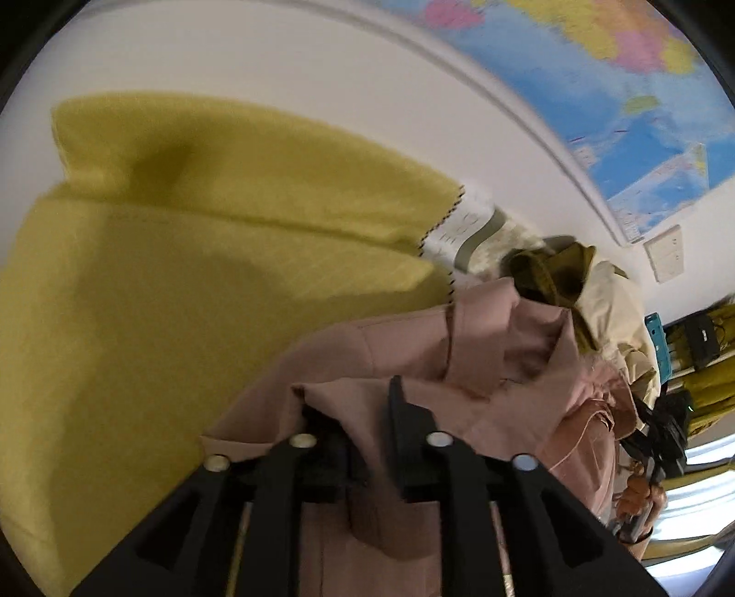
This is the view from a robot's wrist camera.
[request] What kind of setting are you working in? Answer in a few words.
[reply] Indoors, in a room
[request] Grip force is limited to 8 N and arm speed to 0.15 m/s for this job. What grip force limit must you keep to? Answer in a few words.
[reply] 8 N
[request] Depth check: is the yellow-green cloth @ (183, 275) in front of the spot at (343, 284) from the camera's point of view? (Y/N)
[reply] Y
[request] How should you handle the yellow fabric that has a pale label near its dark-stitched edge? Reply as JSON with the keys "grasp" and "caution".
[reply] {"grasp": "pinch a loose edge or fold and lift slowly", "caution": "avoid pulling on the label or the stitching"}
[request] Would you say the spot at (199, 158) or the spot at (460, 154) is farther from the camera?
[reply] I think the spot at (460, 154).
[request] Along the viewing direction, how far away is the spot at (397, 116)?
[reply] About 18.2 centimeters.
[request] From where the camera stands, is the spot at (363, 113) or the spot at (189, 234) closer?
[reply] The spot at (189, 234) is nearer the lens.
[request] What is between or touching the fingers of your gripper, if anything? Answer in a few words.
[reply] A fold of pink fabric
